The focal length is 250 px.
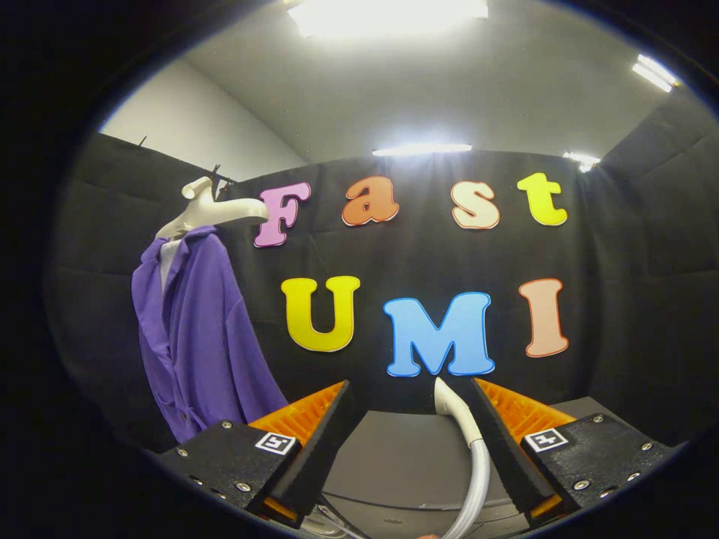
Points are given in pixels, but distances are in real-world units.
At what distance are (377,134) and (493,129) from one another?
53.57 inches

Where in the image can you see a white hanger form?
(210,212)

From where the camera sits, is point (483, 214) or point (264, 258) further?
point (264, 258)

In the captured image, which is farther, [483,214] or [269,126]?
[269,126]

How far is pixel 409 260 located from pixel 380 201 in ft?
0.99

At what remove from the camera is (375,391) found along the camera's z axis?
2.418 feet

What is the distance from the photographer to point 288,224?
0.98m

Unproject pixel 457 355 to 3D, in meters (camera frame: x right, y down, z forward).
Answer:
(0.295, 0.312, 0.678)

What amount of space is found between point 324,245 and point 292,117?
241.2 cm

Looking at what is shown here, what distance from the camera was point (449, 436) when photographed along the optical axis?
318mm

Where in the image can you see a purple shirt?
(196,336)

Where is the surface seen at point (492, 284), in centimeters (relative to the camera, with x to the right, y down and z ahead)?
(41.8, 5.4, 69.5)

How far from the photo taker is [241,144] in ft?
6.46

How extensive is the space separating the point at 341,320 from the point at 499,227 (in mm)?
664

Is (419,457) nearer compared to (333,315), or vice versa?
(419,457)

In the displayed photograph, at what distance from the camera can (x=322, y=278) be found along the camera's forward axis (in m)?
0.90

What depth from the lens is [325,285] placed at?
2.915ft

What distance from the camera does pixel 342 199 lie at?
0.97m

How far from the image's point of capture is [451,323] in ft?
2.34
